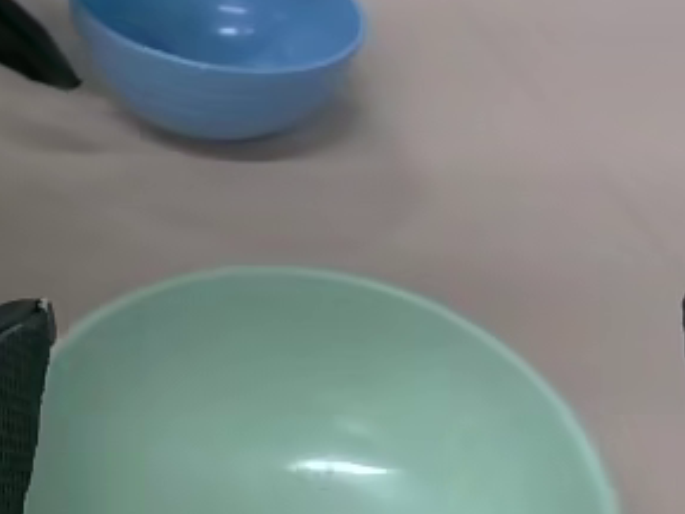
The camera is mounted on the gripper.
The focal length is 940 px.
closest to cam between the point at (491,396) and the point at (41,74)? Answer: point at (491,396)
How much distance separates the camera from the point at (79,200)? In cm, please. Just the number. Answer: 35.2
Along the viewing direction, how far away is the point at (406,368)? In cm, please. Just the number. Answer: 26.4
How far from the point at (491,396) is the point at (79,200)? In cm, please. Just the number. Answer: 18.1
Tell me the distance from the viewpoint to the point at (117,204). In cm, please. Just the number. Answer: 35.5
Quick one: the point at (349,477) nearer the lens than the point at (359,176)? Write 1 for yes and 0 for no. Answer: 1
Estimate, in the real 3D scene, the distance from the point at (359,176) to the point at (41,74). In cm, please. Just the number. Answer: 14.1
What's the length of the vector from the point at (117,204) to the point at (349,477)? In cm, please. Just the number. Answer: 15.0
